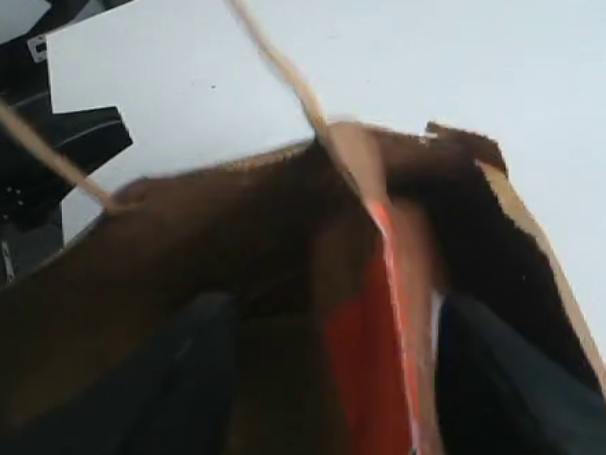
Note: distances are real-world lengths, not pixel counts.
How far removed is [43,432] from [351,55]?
58.2cm

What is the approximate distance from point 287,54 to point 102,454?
1.992 feet

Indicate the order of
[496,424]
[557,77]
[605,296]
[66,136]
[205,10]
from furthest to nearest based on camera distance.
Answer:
[205,10], [557,77], [605,296], [66,136], [496,424]

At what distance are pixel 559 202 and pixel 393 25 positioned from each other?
0.797 ft

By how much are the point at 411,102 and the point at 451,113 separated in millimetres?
37

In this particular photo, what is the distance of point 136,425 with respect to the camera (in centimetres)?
7.6

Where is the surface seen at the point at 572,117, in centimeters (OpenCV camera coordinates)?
(21.1, -8.6, 52.3)

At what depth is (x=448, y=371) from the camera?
0.321 ft

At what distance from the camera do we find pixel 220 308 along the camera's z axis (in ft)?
0.372

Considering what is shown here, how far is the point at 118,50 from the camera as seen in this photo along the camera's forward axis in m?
0.713

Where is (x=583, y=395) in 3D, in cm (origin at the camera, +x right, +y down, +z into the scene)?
(3.4, 2.0, 8.4)

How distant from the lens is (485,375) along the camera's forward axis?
0.089m

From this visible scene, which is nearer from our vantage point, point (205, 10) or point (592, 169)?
point (592, 169)

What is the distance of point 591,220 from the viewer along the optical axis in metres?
0.477

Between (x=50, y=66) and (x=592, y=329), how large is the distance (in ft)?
1.925

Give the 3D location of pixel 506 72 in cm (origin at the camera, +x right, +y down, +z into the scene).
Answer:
(17.2, -13.1, 56.3)

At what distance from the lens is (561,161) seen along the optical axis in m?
0.507

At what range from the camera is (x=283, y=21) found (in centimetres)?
67.1

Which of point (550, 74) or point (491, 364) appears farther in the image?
point (550, 74)

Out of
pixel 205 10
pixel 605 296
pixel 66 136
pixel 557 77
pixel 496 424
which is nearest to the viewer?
pixel 496 424

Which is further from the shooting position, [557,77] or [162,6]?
[162,6]

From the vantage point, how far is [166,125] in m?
0.635

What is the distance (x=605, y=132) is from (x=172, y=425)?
50.7 centimetres
